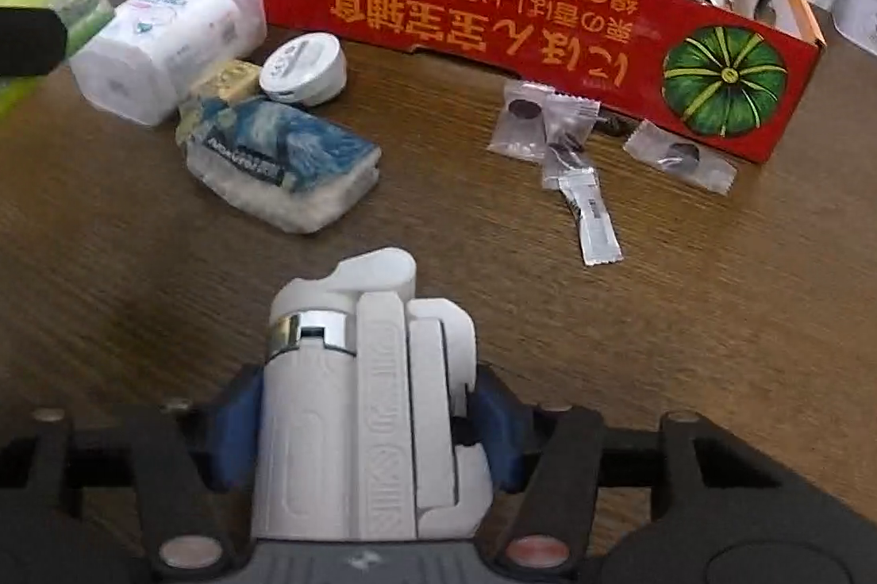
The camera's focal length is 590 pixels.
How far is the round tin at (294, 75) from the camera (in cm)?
26.2
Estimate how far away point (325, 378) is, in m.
0.12
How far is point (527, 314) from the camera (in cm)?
18.8
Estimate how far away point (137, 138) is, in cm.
25.4
